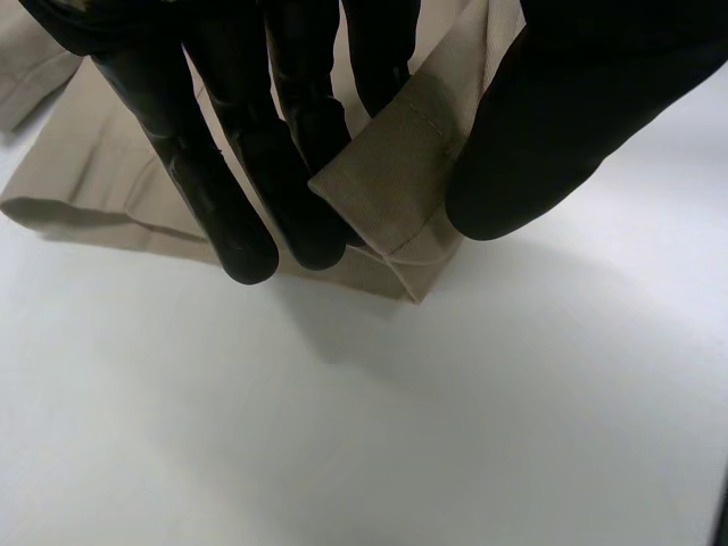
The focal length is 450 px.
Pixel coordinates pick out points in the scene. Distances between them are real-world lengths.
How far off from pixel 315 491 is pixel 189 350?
92 millimetres

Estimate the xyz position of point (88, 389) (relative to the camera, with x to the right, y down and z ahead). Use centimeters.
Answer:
(-13.9, 5.7, 22.2)

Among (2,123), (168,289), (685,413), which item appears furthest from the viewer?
(2,123)

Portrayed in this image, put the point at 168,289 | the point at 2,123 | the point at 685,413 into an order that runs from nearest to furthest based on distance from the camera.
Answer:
the point at 685,413 < the point at 168,289 < the point at 2,123

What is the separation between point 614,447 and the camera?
180 millimetres

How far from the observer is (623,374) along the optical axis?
188 millimetres

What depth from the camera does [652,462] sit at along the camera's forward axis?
0.176 meters

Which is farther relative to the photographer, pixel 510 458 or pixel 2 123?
pixel 2 123

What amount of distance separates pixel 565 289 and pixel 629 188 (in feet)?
0.204

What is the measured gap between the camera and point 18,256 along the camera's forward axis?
0.836 ft

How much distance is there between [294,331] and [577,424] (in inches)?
5.18

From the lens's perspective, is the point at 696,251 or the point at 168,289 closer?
the point at 696,251

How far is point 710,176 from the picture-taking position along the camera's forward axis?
211 mm

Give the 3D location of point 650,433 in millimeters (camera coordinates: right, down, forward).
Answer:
(116, 64, 180)

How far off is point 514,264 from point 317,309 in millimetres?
96

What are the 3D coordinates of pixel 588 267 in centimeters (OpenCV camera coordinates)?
(10.3, -0.4, 20.5)

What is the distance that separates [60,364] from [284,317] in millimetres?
121

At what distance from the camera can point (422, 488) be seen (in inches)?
7.28

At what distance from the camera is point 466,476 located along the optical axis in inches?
7.25

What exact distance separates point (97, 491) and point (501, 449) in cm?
18.3

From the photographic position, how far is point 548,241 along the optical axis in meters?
0.211

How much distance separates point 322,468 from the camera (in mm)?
194

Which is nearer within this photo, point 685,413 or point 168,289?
point 685,413
